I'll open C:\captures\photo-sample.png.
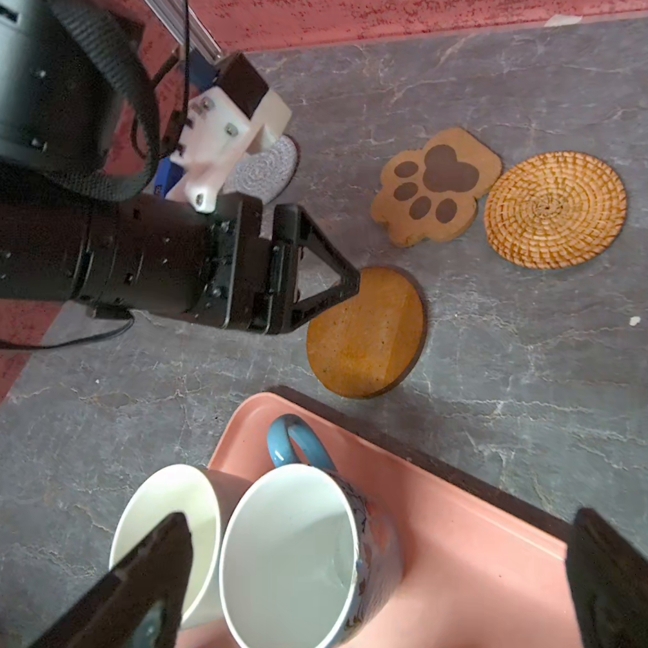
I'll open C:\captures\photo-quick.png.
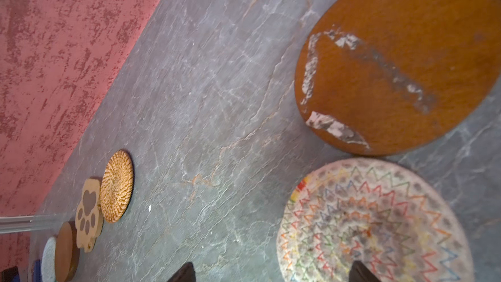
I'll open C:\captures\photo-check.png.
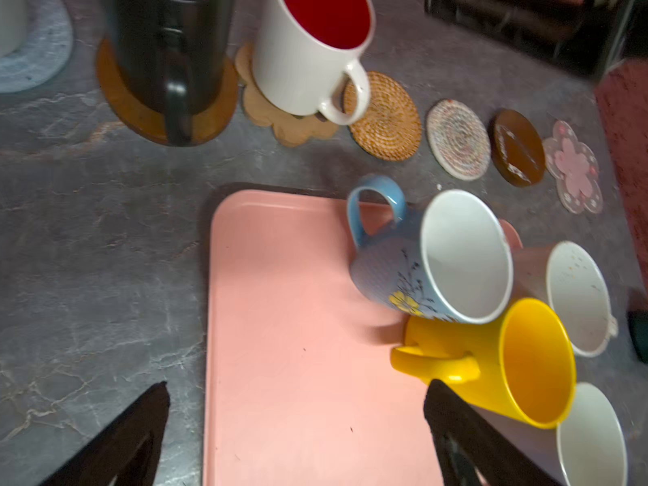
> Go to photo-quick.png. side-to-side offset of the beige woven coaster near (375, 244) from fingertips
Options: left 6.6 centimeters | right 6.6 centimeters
right 6.6 centimeters
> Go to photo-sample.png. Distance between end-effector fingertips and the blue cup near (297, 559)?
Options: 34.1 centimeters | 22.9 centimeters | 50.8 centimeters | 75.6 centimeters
22.9 centimeters
